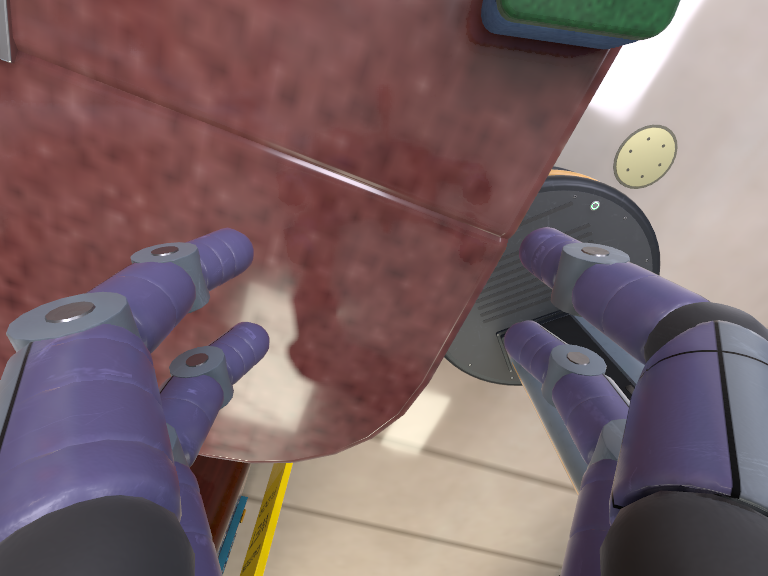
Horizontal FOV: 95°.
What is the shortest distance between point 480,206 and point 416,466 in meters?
1.625

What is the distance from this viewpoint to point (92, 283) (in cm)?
21.2

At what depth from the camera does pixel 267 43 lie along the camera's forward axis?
15.7 centimetres

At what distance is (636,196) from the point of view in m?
1.031

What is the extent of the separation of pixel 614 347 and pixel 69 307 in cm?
88.5

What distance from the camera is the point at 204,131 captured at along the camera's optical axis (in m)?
0.174

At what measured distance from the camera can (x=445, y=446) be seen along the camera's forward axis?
59.73 inches

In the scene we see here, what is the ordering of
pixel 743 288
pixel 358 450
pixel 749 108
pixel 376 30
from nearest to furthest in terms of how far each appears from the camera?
1. pixel 376 30
2. pixel 749 108
3. pixel 743 288
4. pixel 358 450

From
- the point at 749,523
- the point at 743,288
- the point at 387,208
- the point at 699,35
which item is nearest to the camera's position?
the point at 749,523

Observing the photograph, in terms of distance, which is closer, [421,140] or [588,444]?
[588,444]

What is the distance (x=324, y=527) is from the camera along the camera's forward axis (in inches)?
70.51

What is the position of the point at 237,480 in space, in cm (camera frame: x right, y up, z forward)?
(-52.1, -68.5, 125.2)

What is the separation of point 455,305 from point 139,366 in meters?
0.176

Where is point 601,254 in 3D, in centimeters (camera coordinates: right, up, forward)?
(6.8, 1.0, 11.0)

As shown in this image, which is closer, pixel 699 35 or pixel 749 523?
pixel 749 523

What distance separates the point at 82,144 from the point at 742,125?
4.599 ft

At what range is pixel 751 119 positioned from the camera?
0.938m

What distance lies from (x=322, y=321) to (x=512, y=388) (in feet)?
4.320

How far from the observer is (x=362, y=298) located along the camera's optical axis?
0.711 feet

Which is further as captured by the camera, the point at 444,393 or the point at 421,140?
the point at 444,393

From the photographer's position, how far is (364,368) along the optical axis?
0.242 m

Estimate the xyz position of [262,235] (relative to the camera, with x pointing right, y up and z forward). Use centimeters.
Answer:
(-6.8, 3.0, 19.8)
